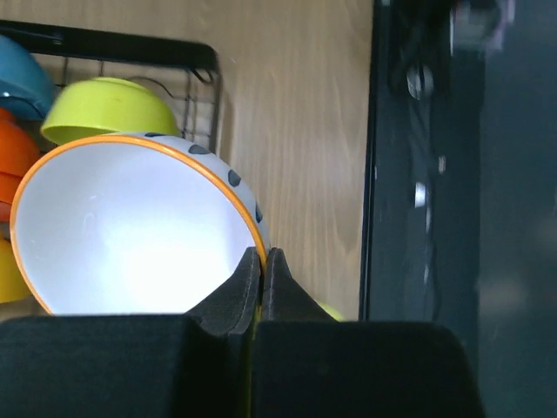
Q1. Give the depth of point column 452, row 207 relative to the camera. Give it in centimeters.
A1. 38.3 cm

Q2. Judging from the image, how far is point column 31, row 273 from point column 184, row 265? Give it in centimeters.
A2. 6.6 cm

Q3. Please tell me the depth of point column 31, row 273 as seen from the camera. Give it in centimeters.
A3. 15.0 cm

Q4. Does point column 184, row 265 lie beyond 35 cm of the camera? Return a boolean.
A4. false

Q5. Checking: how far is point column 192, row 92 from my camera right now? Give it in centimeters.
A5. 37.7 cm

Q6. For this image, determine the depth of point column 460, row 339. Give it in centimeters.
A6. 37.2 cm

